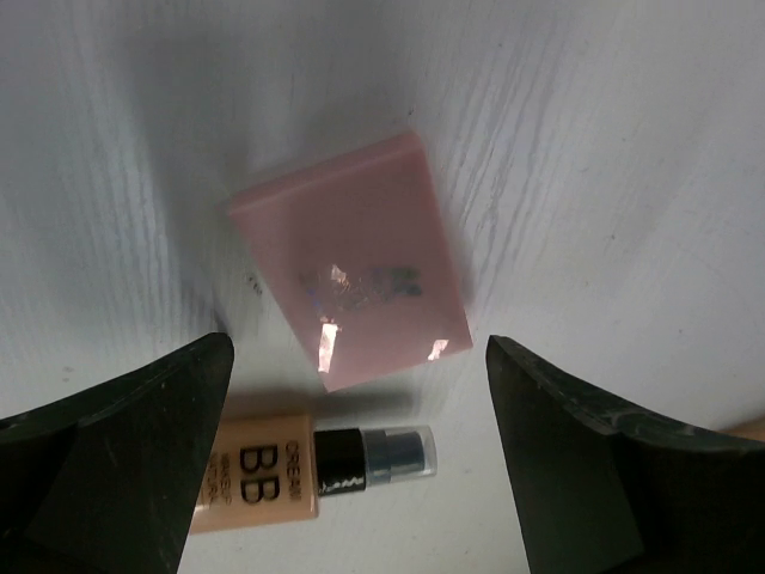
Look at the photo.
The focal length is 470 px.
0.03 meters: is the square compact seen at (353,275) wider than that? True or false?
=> True.
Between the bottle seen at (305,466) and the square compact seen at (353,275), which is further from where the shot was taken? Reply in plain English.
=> The more distant is the bottle.
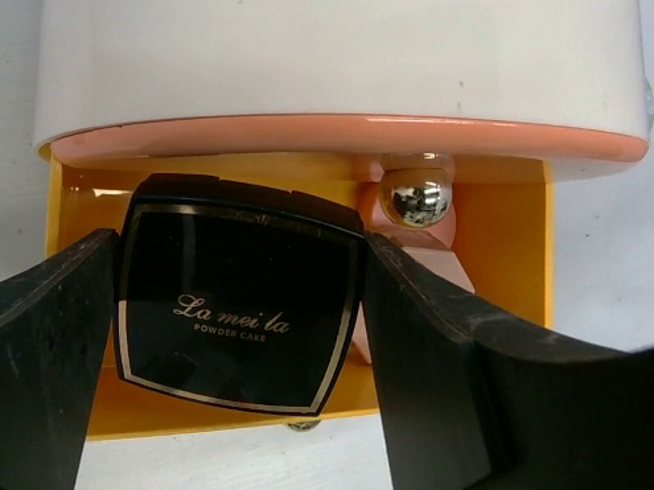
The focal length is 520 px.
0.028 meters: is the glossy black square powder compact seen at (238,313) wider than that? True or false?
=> True.
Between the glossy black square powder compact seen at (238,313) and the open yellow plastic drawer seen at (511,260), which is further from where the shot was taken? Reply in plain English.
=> The more distant is the open yellow plastic drawer.
